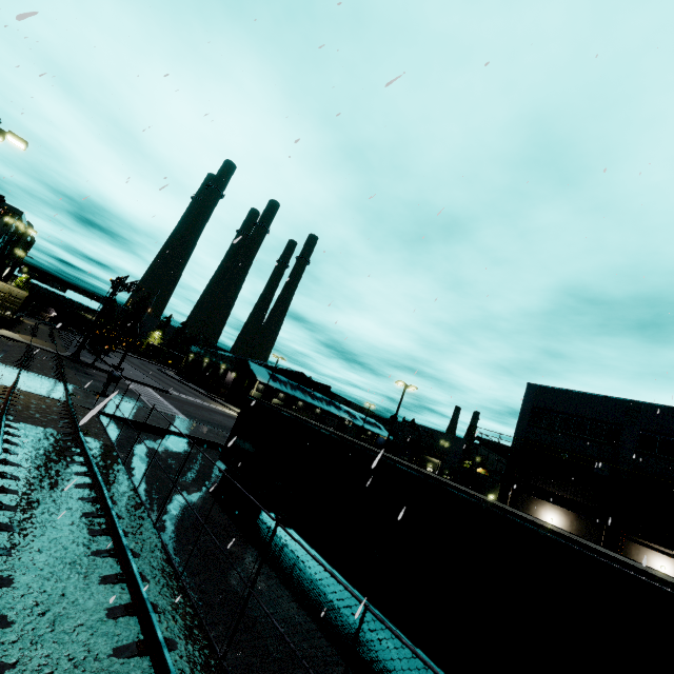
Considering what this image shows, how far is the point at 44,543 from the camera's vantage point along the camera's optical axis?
5.94m

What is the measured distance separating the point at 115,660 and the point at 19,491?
494cm

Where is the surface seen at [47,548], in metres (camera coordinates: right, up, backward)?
(-5.05, -3.69, -5.89)

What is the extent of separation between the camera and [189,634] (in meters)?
5.33

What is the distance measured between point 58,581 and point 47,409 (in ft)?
37.2

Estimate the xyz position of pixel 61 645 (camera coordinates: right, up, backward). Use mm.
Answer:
(-3502, -3917, -4285)

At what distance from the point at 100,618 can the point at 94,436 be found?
31.4 feet

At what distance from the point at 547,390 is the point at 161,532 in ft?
117

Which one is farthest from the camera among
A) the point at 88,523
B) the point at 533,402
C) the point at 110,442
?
the point at 533,402

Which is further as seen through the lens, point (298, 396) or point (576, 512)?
point (298, 396)

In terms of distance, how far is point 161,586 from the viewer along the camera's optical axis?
242 inches

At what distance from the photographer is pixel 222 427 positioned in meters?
30.3

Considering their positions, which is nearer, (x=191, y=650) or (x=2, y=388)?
(x=191, y=650)

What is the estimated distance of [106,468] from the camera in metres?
10.3

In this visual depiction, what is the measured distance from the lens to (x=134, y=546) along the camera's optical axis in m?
6.93

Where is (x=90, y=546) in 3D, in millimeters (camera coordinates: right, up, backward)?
(-4689, -3969, -6398)

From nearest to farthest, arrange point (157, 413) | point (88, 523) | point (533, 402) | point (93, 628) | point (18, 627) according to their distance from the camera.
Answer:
point (18, 627), point (93, 628), point (88, 523), point (157, 413), point (533, 402)

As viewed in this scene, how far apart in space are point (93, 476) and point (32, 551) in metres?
3.75

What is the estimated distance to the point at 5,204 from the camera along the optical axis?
52344mm

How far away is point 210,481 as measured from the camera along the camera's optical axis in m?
14.6

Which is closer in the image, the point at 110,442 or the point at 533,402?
the point at 110,442

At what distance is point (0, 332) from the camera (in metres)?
30.3

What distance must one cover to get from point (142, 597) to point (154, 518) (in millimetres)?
3846
